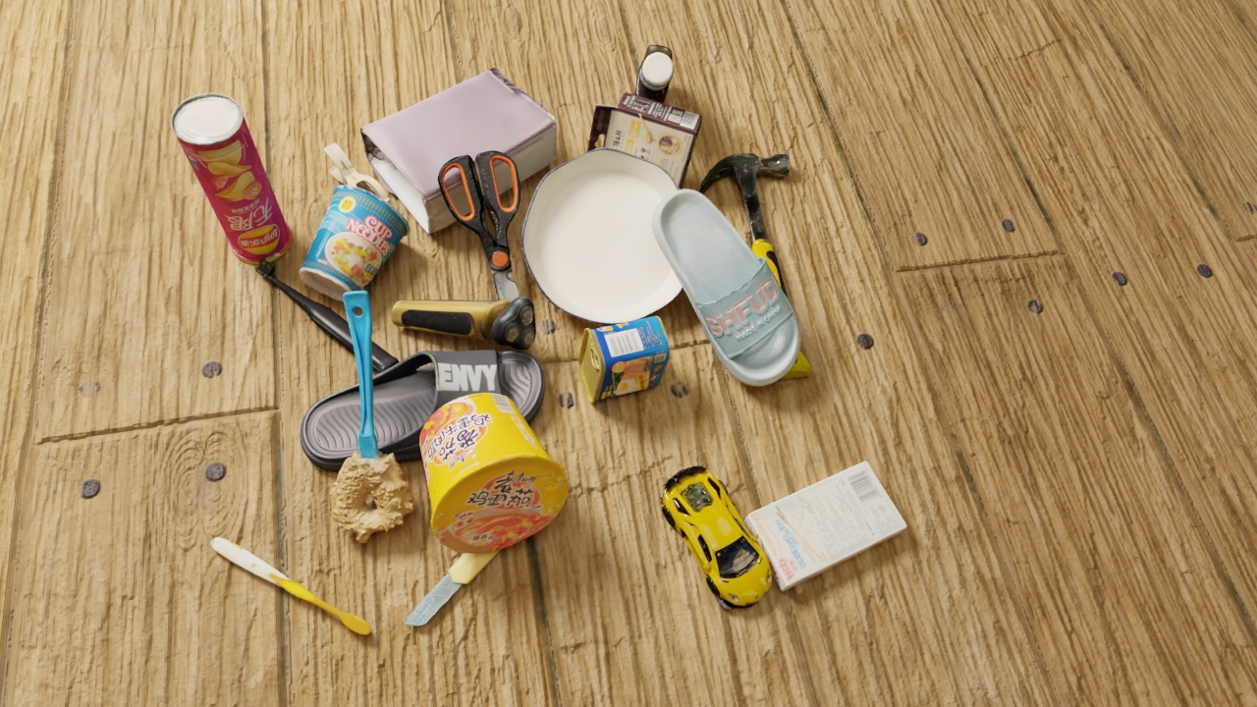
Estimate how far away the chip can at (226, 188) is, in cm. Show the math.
Edge pixels: (194, 96), (276, 259)
Actual span across the line of sight ≈ 20.0 cm
Span in the image = √((276 − 194)² + (259 − 96)²) = 182 px
Focal length ≈ 900 px
Distance from the camera = focal length × actual span / span in the image = 900 × 20.0 / 182 = 98.9 cm
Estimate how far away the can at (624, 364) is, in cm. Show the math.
Edge pixels: (579, 367), (669, 351)
Actual span across the line of sight ≈ 10.1 cm
Span in the image = √((669 − 579)² + (367 − 351)²) = 91 px
Distance from the camera = focal length × actual span / span in the image = 900 × 10.1 / 91 = 99.9 cm
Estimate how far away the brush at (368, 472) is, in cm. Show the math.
Edge pixels: (343, 293), (394, 528)
Actual span across the line of sight ≈ 24.3 cm
Span in the image = √((394 − 343)² + (528 − 293)²) = 240 px
Distance from the camera = focal length × actual span / span in the image = 900 × 24.3 / 240 = 91.1 cm
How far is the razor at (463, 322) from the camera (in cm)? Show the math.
Edge pixels: (394, 323), (535, 318)
Actual span across the line of sight ≈ 15.9 cm
Span in the image = √((535 − 394)² + (323 − 318)²) = 141 px
Distance from the camera = focal length × actual span / span in the image = 900 × 15.9 / 141 = 101.5 cm
